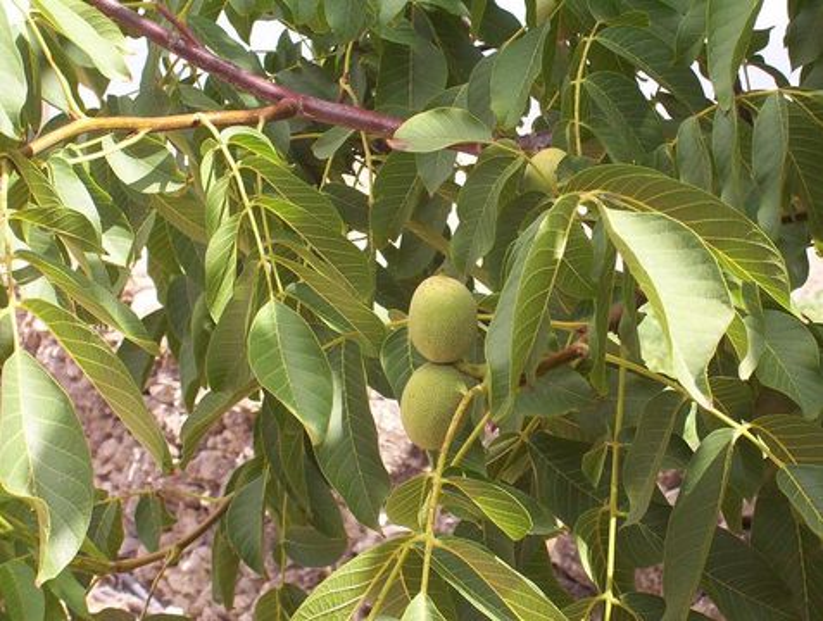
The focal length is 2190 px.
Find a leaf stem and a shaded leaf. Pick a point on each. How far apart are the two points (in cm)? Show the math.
Leaf stem: at (440, 482), depth: about 114.2 cm
Shaded leaf: at (104, 375), depth: about 114.5 cm
Offset in the image plane: about 18.4 cm
Depth offset = 114.5 - 114.2 = 0.3 cm
Total distance = sqrt(offset in the image plane^2 + depth offset^2) = sqrt(18.4^2 + 0.3^2) = 18.4 cm
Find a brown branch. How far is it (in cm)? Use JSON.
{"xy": [159, 125], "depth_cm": 128.7}
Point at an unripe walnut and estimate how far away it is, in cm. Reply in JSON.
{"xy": [442, 319], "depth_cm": 125.0}
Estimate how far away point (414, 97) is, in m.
1.592
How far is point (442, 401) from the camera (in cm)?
124.1
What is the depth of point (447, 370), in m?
1.256
